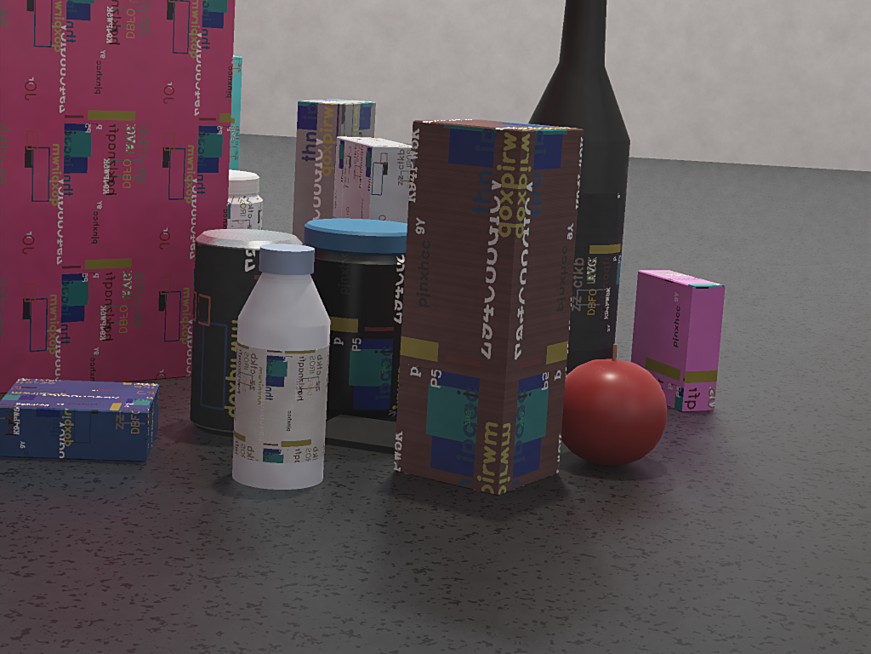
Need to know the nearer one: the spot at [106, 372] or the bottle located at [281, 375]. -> The bottle located at [281, 375]
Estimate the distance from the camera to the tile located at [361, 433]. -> 100.4 cm
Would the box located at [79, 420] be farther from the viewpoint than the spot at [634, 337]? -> No
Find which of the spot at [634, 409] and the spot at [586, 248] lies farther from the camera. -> The spot at [586, 248]
